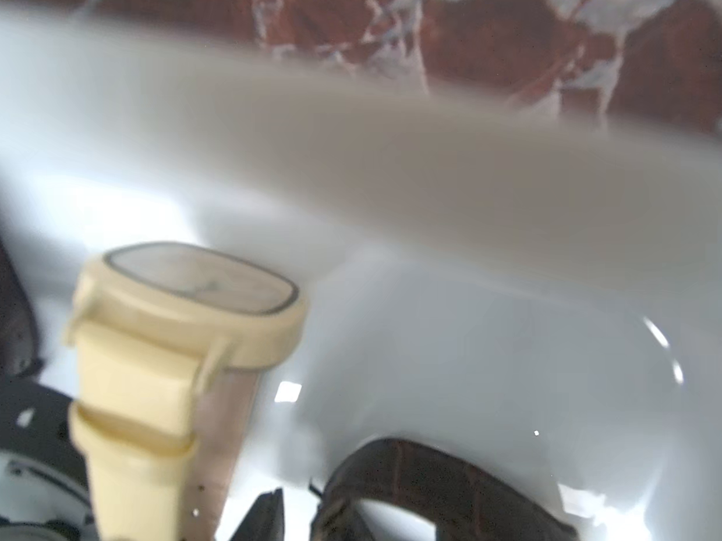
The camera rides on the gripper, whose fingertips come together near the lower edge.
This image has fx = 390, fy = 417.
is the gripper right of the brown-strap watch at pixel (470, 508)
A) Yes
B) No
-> B
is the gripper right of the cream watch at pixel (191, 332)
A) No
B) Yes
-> B
